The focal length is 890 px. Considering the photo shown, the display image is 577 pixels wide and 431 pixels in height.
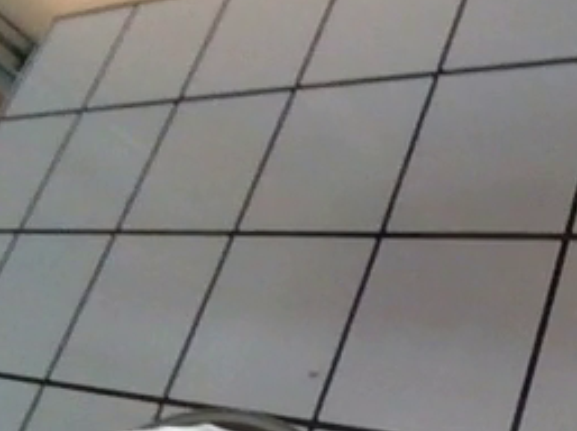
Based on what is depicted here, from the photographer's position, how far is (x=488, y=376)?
35.8 centimetres

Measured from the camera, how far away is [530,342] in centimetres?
35.4

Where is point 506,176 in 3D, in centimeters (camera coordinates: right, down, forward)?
(10.2, -1.9, 41.2)

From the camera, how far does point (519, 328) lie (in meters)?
0.361

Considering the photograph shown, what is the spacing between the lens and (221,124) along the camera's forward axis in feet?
1.868

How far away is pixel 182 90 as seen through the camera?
0.616 meters

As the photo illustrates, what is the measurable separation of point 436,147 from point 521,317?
11.8 centimetres

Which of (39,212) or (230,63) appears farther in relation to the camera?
(39,212)

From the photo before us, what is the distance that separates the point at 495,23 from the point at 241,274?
7.45 inches

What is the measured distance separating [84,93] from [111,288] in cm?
19.9

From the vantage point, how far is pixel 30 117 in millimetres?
717

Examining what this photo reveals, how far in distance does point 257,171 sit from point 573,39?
0.627 ft

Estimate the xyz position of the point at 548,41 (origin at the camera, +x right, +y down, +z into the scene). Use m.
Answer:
(0.130, -0.088, 0.443)

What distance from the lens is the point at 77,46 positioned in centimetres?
73.6

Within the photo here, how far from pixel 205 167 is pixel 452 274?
20.4 cm

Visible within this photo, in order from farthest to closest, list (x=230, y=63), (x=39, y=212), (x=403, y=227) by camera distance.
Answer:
(x=39, y=212) > (x=230, y=63) > (x=403, y=227)

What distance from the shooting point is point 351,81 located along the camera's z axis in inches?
20.40

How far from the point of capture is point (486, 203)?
41.0cm

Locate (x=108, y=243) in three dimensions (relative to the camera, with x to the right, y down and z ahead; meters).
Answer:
(-0.106, 0.019, 0.569)

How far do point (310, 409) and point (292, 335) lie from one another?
45 millimetres

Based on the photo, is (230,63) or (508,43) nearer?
(508,43)

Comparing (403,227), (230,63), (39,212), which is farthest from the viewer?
(39,212)

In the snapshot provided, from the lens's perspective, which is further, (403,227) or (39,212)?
(39,212)
